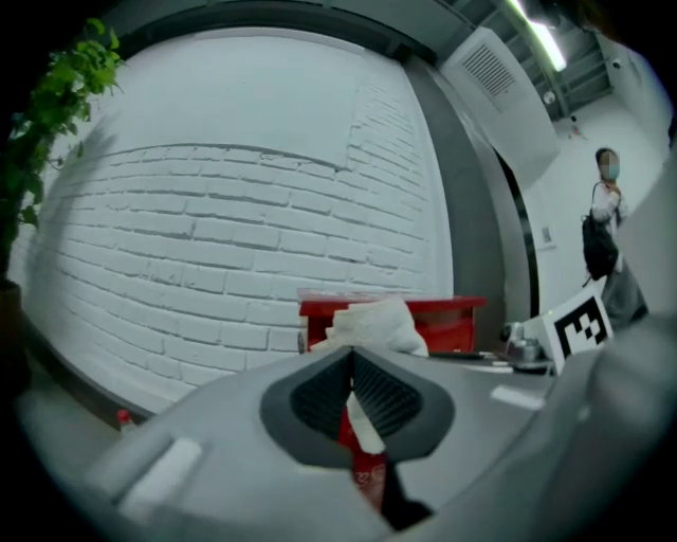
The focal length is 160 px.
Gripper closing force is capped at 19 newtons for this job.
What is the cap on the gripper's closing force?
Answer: The closing force is capped at 19 newtons.
Estimate how far from the lens point [446, 288] is. In centimetres, please. Leave out the unit.
Answer: 53.4
Estimate depth: the box at [454, 312]. In centimetres, please. Leave out the unit.
Answer: 25.1
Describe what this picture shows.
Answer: A wide-angle view from above a dark ribbed gripper shows a grey surface, a red object with something whitish by it, a white wall, a leafy plant and a person standing to the right.
From the camera's viewpoint, is point [439, 289] closer in than point [225, 304]? (yes/no)
Answer: No.
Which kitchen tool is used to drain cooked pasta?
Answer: A colander
what depth is point [421, 314] at
In centimetres, please. Leave out the unit.
Answer: 22.3
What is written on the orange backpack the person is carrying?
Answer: The bag the person is carrying is black, not orange, and no writing can be made out on it.
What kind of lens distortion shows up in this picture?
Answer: It has a strong fisheye distortion, with curved lines and dark rounded corners.
